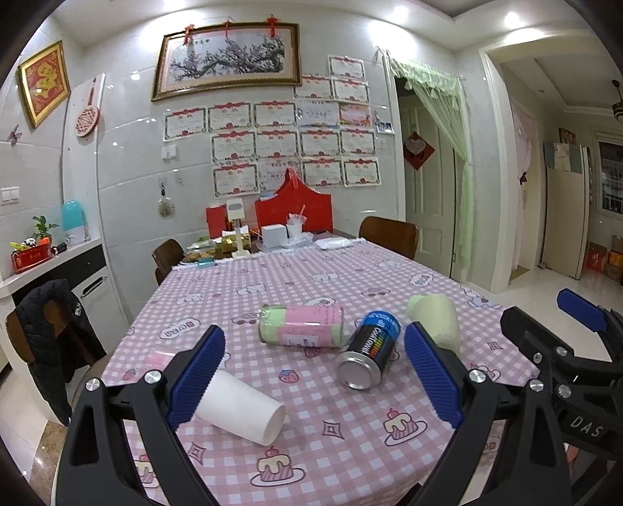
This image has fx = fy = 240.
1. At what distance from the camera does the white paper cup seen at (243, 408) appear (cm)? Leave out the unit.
19.7
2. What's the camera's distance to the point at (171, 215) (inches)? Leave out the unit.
48.6
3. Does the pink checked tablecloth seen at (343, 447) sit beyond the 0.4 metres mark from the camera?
no
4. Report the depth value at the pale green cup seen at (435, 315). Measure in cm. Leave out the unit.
30.5
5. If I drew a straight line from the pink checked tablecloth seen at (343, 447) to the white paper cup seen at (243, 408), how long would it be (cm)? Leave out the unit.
11.2
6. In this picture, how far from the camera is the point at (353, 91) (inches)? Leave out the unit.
52.7
